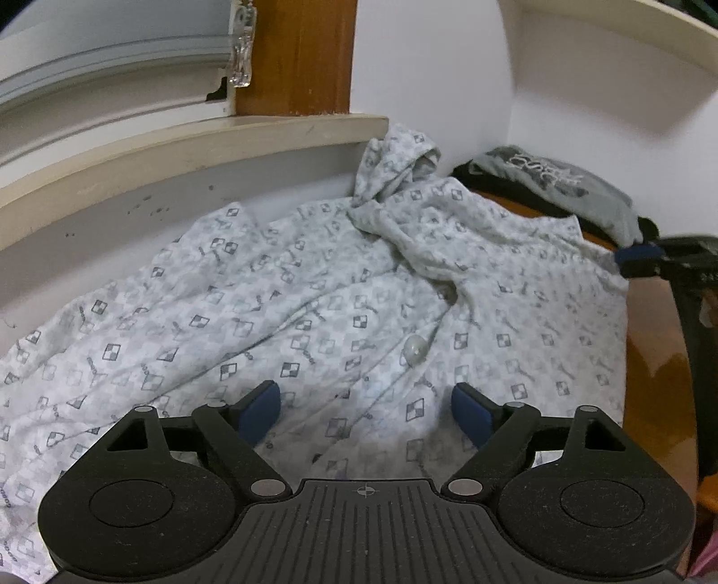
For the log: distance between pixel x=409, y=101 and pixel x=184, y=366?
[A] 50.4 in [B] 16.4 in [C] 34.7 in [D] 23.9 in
B
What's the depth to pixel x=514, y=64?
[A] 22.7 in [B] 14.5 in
A
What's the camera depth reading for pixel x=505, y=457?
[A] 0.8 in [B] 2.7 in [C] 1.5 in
B
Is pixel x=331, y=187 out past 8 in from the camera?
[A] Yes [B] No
A
